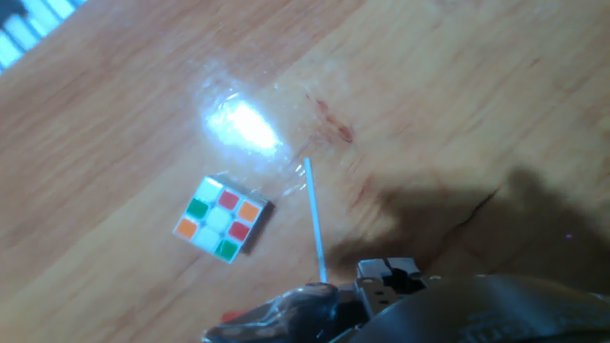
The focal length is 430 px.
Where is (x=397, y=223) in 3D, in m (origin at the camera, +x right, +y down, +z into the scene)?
(0.083, 0.047, 0.413)

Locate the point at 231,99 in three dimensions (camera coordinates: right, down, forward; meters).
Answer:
(-0.075, -0.070, 0.405)

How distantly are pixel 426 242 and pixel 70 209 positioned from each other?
339mm

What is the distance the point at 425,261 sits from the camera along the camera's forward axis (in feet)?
1.36

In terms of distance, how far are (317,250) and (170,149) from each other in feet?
0.56

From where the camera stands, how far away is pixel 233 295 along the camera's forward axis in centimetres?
41.4

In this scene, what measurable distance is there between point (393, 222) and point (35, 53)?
0.37m

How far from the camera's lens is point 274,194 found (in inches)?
16.14

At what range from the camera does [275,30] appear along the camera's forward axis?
40.3 centimetres

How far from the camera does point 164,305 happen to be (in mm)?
413

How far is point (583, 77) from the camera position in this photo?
0.41 meters

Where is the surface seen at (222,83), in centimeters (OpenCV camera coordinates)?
(-8.3, -8.5, 40.4)

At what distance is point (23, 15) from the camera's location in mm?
397

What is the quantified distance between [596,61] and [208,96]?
1.205 ft

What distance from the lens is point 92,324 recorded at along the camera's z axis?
0.41 metres

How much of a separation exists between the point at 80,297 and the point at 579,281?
47.9 centimetres

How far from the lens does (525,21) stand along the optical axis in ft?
1.33

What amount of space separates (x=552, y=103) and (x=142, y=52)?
0.39m
